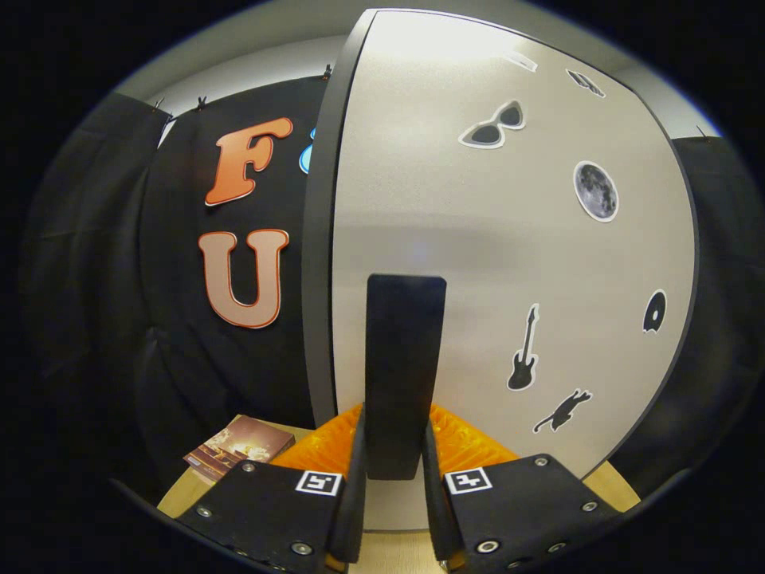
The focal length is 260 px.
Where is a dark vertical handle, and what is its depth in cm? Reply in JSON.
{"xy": [404, 296], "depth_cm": 9.5}
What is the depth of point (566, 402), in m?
0.137
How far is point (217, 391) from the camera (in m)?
0.685
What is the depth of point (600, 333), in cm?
12.6
